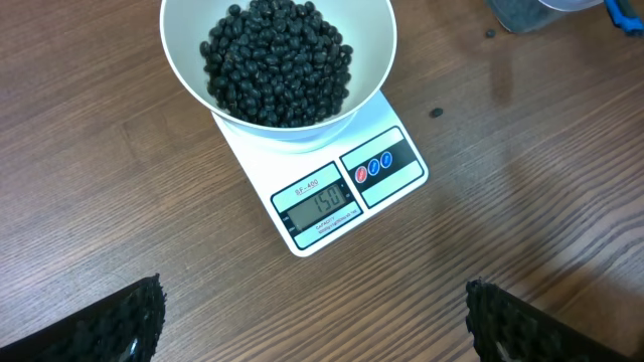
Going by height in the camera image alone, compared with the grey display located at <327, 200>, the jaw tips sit lower.
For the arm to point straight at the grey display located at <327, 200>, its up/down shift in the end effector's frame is 7 cm down.
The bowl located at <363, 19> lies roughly 25 cm from the fingertips.
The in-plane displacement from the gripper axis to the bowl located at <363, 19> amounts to 3 cm right and 7 cm up.
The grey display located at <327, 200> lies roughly 20 cm from the fingertips.
